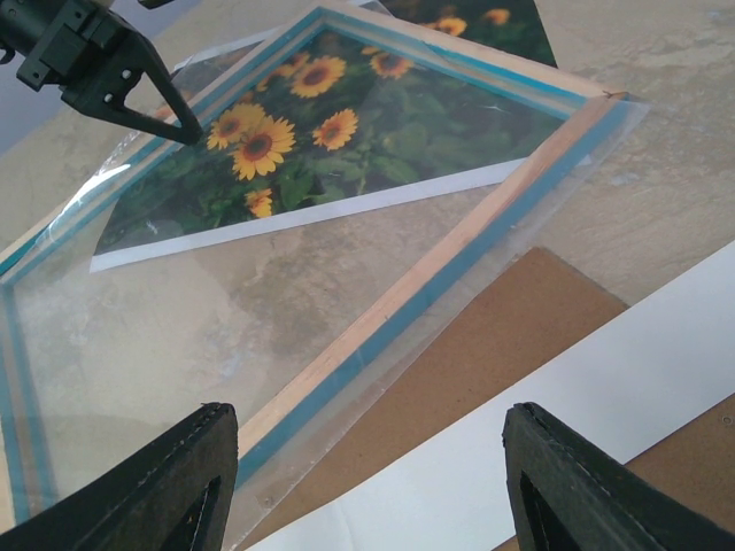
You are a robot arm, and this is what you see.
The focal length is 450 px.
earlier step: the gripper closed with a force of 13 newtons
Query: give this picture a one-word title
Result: framing
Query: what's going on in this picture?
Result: a black gripper is over a table with a wooden frame covered in clear plastic and blue tape, a print of yellow flowers, a brown board and a strip of white paper.
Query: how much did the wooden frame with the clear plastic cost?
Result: can't tell from the photo
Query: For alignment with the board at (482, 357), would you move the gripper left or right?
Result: right
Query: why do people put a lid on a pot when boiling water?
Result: it keeps the heat in so the water boils faster.
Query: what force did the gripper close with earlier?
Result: 13 newtons
